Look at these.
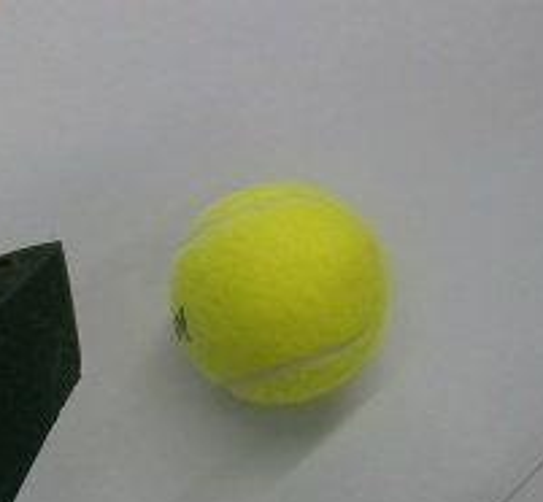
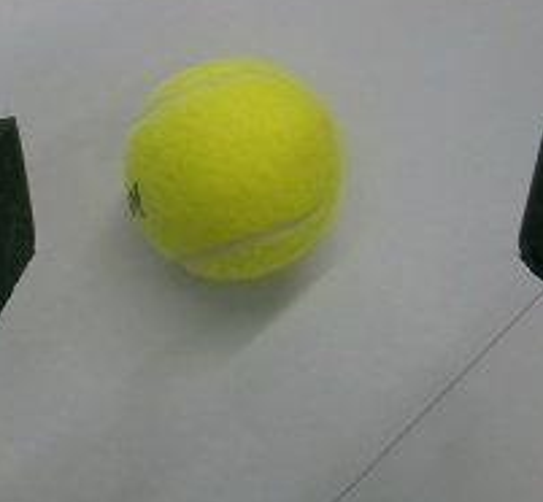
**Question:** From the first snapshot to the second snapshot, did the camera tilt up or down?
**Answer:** Down.

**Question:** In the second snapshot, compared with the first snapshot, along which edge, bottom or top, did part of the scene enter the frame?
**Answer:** Bottom.

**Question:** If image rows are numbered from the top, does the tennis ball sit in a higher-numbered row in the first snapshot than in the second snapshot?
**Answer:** Yes.

